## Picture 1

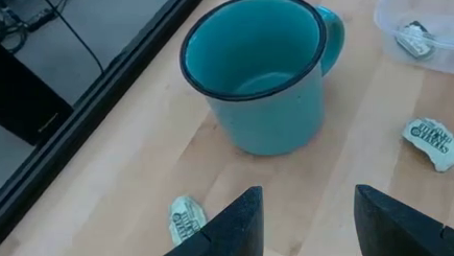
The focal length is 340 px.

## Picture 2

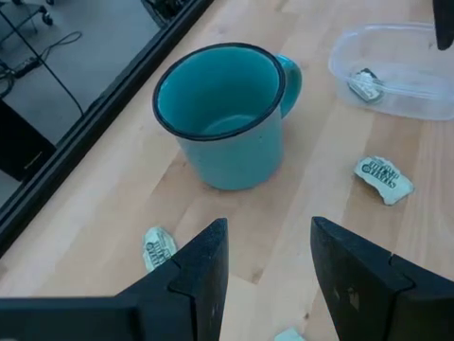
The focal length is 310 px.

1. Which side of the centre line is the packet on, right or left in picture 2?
right
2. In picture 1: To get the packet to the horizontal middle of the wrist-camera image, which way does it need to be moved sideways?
left
